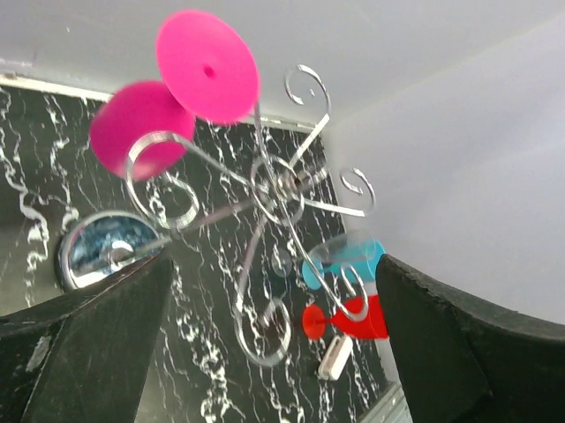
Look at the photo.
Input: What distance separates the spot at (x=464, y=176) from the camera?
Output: 78.1 cm
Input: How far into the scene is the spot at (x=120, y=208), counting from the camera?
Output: 50.6 cm
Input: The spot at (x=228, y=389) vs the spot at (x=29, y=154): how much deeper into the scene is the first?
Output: 11.8 cm
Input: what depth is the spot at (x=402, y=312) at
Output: 11.6 cm
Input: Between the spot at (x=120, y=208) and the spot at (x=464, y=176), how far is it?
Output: 71.7 cm
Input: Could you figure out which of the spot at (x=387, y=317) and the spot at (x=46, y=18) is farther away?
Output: The spot at (x=46, y=18)
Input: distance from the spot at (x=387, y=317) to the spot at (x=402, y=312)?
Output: 1.7 cm
